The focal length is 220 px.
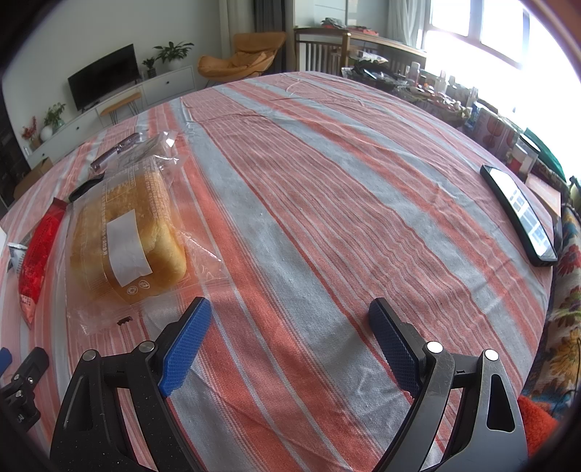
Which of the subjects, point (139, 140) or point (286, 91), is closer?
point (139, 140)

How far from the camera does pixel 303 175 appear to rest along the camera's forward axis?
0.211 meters

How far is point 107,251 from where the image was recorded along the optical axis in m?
0.097

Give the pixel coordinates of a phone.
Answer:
[519, 215]

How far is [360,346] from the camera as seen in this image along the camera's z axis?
4.52 inches

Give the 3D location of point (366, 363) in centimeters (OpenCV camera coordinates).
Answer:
(4.4, 7.1, 10.8)

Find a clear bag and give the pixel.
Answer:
(127, 236)

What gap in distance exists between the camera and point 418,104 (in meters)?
0.508

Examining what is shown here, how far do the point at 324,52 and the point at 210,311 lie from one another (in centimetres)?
235.7

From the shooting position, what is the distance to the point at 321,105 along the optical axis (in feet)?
1.129

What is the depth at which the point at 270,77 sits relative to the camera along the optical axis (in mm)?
518

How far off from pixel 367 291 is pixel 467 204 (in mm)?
176

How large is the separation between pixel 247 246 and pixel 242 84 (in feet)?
1.696

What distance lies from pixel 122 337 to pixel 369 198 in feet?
0.750

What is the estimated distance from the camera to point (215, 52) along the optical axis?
1975 millimetres

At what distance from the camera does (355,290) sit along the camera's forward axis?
0.138 meters

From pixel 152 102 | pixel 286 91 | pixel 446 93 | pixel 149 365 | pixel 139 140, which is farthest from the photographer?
pixel 152 102

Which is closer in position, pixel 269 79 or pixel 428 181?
pixel 428 181

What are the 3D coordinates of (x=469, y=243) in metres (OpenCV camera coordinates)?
(0.168, 0.005, 0.158)
